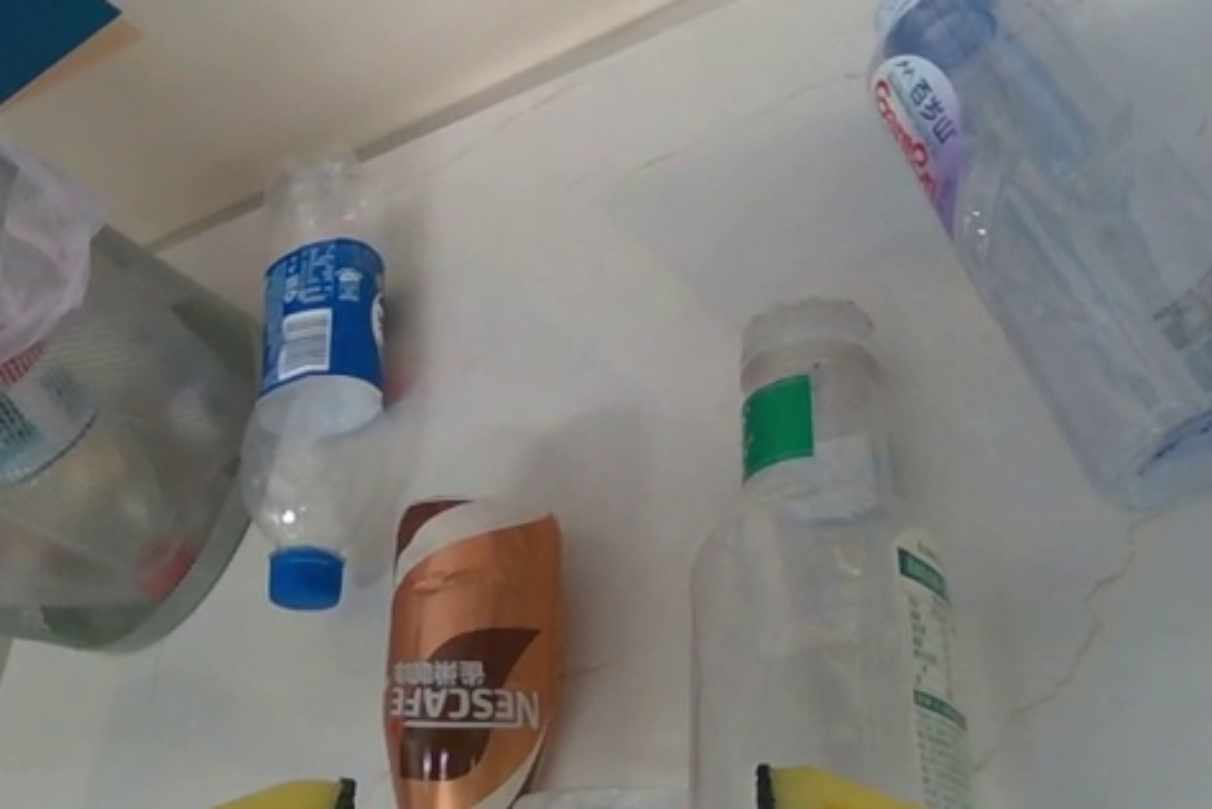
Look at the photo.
If you cut the photo vertically between the brown bottle seen at (x=475, y=631) and the white-capped bottle seen at (x=822, y=590), would the white-capped bottle seen at (x=822, y=590) be on the right-hand piece?
Options: no | yes
yes
If the brown bottle seen at (x=475, y=631) were stacked directly on top of the white-capped bottle seen at (x=822, y=590), which way would the brown bottle seen at (x=475, y=631) have to shift sideways in the image: left or right?
Options: right | left
right
